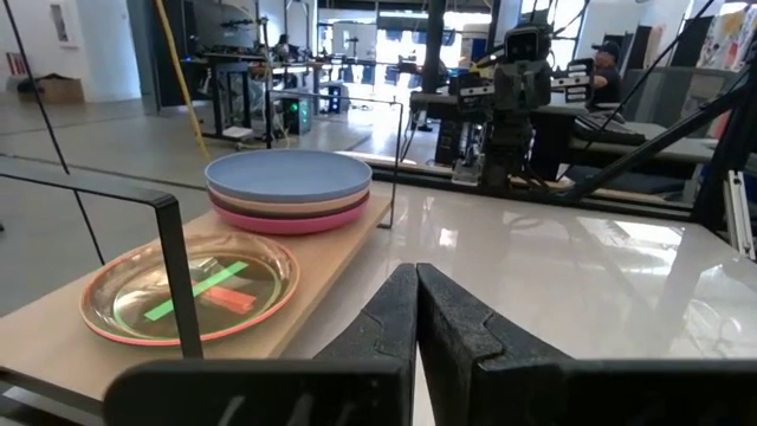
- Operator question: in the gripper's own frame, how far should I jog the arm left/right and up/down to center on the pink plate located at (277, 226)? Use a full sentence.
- In the end effector's frame, pointing the fingers straight at the pink plate located at (277, 226) calls for a shift of 12.2 cm left and 9.4 cm down.
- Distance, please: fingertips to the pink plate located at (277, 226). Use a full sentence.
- From the end effector fingertips to the pink plate it is 32.2 cm.
